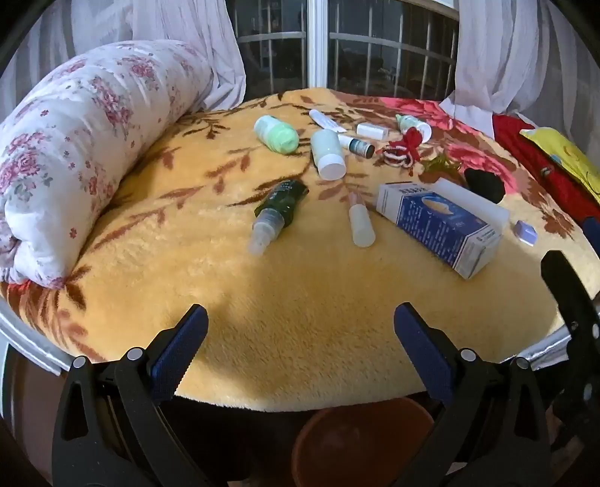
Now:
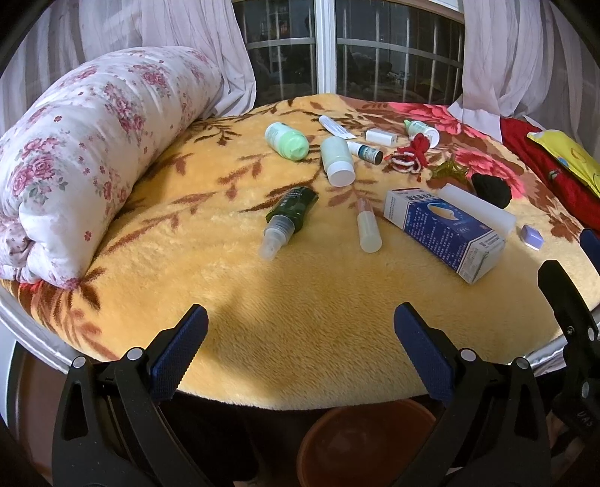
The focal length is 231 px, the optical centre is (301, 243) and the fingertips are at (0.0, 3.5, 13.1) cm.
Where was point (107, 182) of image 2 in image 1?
[92, 177]
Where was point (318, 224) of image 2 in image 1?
[309, 218]
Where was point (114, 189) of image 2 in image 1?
[100, 184]
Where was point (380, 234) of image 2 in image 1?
[373, 228]
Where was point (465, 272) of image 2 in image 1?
[461, 268]
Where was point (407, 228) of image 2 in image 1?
[401, 222]
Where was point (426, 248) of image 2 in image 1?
[420, 243]
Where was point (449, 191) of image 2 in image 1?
[443, 185]
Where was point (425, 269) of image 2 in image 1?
[420, 264]
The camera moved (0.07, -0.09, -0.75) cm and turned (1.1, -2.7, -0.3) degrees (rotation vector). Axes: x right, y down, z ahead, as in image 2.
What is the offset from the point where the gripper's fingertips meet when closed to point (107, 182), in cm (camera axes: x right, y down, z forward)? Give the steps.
In image 1: (92, 177)
Lens distortion: too large to triangulate
Depth by eye ≈ 18.7 cm
Right of the camera ≈ -22.3 cm
Down from the camera ≈ -6.9 cm
From the fingertips = (right, down, depth) - fingertips = (-22.3, -6.9, 18.7) - (0.0, 3.5, 13.1) = (-22.3, -10.4, 5.6) cm
Between the fingers? no
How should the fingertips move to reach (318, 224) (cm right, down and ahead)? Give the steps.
In image 1: (309, 218)
Lens distortion: small
Corrected for the turn = (309, 218) rotated by (-1.1, 2.7, 0.3) degrees = (320, 222)
Shift in x = 320 - 318 = 2 px, too small to triangulate
Depth by eye ≈ 22.1 cm
Right of the camera = (x - centre x) * depth / focal length = (318 - 301) * 22.1 / 231 = 1.6 cm
Down from the camera = (y - centre y) * depth / focal length = (224 - 243) * 22.1 / 231 = -1.8 cm
From the fingertips = (right, down, depth) - fingertips = (1.6, -1.8, 22.1) - (0.0, 3.5, 13.1) = (1.6, -5.3, 9.0) cm
Between the fingers? no
